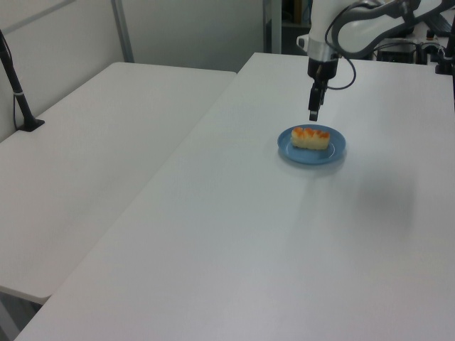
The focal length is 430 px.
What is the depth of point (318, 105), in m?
1.12
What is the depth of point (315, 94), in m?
1.10
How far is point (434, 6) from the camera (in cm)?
84.3
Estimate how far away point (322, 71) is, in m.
1.10
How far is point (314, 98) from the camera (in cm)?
111.3
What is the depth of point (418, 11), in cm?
85.7
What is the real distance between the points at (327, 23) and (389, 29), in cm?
16.5
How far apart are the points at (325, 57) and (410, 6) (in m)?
0.24
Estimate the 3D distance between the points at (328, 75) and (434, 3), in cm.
31.1
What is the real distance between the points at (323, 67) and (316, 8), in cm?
14.7
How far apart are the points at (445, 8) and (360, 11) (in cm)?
16.3
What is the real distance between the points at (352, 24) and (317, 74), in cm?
20.7
